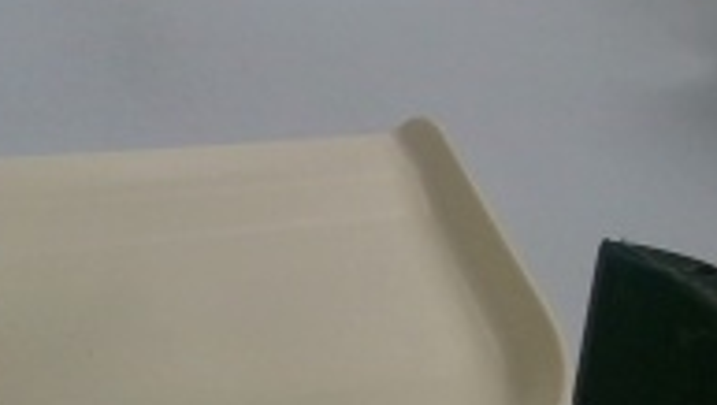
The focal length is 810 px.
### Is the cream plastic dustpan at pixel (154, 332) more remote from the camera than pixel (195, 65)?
Nope

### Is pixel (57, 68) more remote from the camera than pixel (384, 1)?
Nope

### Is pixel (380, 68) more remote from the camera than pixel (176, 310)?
Yep

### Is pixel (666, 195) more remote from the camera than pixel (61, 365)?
Yep

